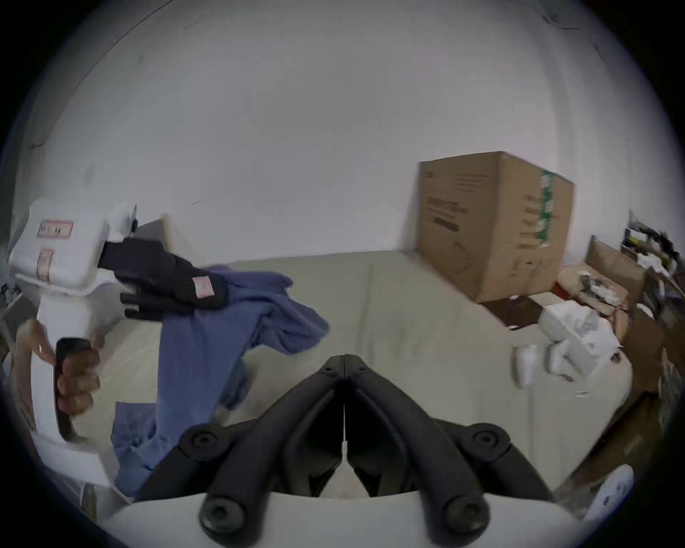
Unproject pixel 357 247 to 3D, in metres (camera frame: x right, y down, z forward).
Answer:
(0.083, -0.148, 1.119)

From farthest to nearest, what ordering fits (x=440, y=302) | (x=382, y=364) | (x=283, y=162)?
(x=283, y=162), (x=440, y=302), (x=382, y=364)

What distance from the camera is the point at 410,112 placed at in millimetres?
813

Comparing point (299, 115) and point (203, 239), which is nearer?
point (299, 115)

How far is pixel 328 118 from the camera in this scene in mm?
825

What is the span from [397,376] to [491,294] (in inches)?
18.84

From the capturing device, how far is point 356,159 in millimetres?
927

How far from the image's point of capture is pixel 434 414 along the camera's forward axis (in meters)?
0.285

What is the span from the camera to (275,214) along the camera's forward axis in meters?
1.011

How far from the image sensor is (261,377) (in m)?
0.383

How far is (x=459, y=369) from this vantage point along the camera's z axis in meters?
0.369

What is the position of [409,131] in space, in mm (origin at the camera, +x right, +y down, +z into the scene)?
(356, -759, 864)

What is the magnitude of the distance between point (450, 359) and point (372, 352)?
0.186m

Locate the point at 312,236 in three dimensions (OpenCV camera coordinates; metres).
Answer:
(-0.162, -0.206, 1.075)

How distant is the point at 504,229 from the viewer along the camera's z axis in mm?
486

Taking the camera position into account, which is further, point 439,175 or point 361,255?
point 361,255

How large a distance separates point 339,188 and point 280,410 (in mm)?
1047

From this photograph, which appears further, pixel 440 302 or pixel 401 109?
pixel 401 109

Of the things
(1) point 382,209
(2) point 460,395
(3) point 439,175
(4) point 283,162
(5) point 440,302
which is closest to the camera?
(2) point 460,395

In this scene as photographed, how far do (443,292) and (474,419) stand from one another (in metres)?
0.483

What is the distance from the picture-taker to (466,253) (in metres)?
0.651

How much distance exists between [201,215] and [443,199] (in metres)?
1.270

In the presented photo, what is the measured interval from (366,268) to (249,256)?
0.672 metres
